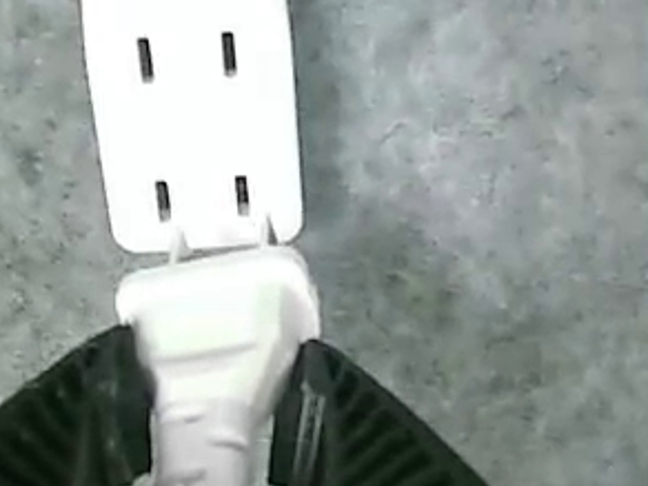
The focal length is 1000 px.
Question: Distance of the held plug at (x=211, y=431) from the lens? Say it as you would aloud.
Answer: twelve centimetres

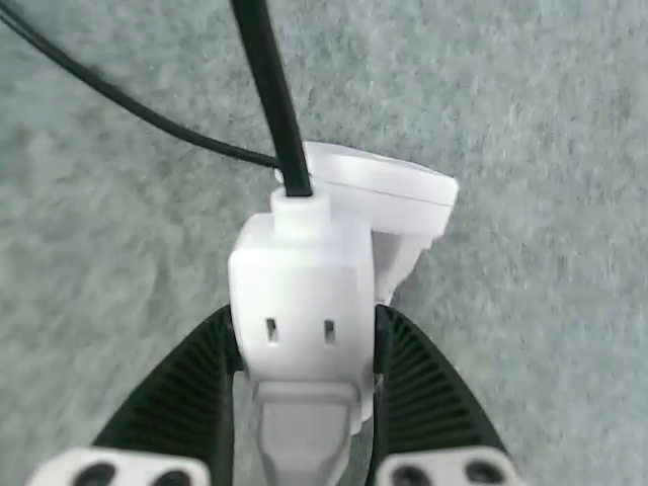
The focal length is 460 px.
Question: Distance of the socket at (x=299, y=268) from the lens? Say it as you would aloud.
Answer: ten centimetres

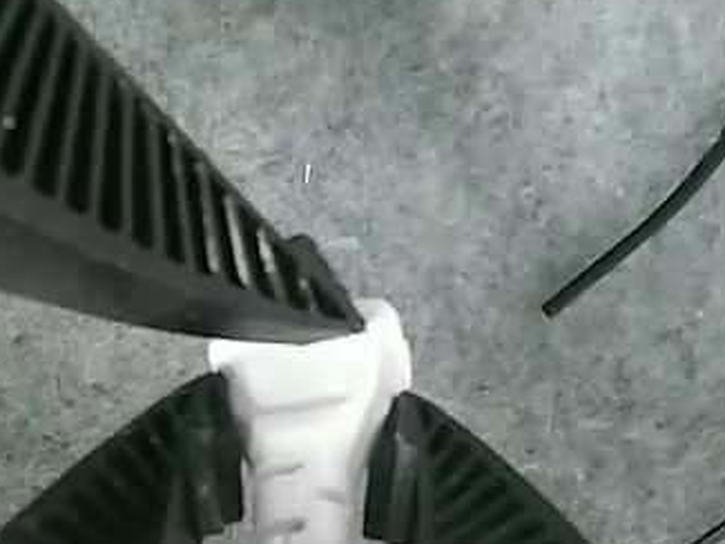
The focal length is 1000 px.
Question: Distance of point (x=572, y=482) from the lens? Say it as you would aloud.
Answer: twenty-eight centimetres

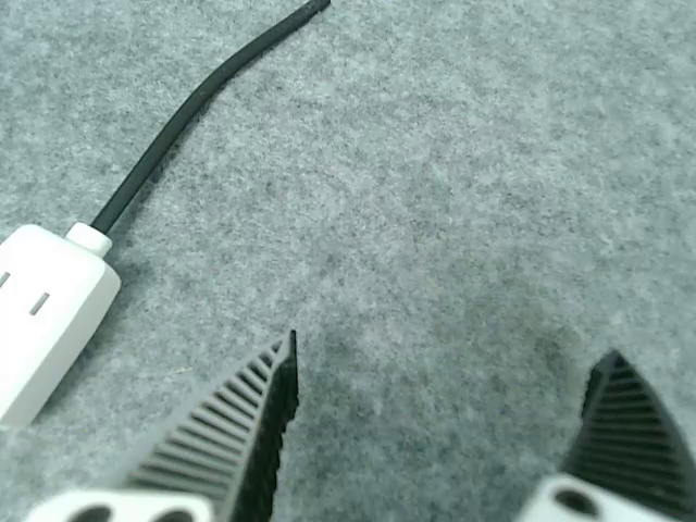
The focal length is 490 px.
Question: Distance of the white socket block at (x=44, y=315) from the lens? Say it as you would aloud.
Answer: thirteen centimetres

